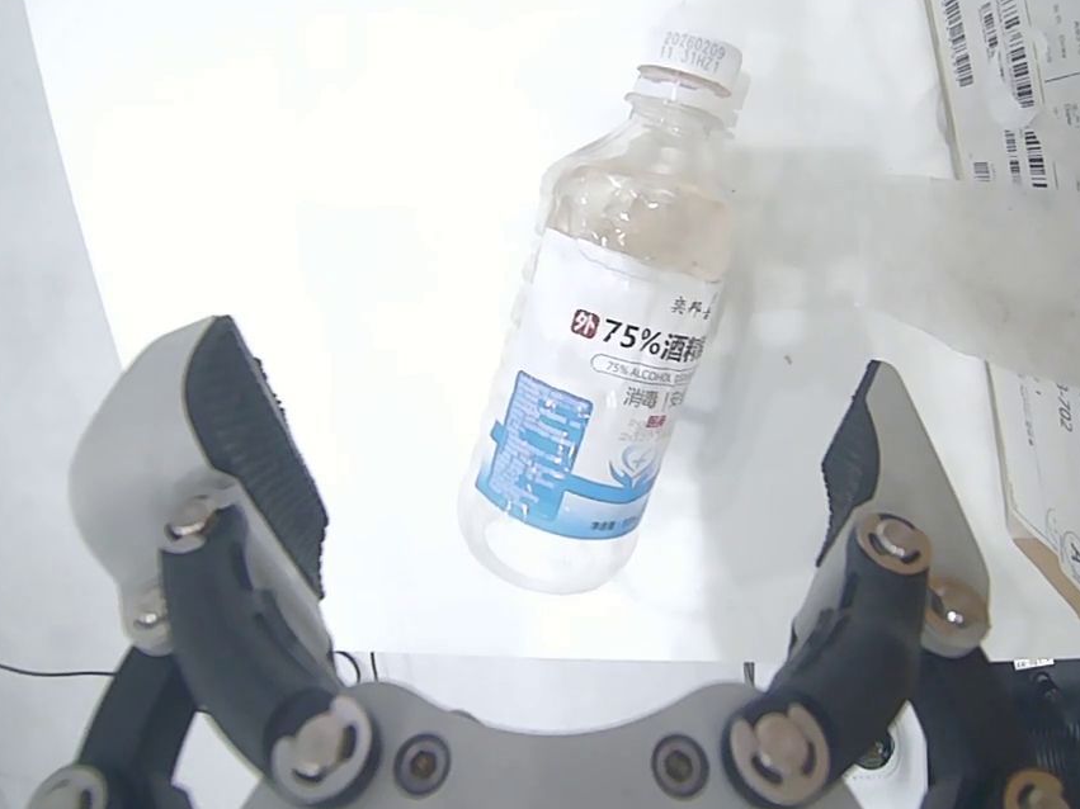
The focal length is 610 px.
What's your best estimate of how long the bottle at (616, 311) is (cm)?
17.3 cm
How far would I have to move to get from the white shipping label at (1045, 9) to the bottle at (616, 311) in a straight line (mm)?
122 mm
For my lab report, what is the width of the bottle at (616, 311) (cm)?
5.7 cm
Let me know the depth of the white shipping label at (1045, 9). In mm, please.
130 mm
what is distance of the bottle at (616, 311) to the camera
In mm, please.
170 mm
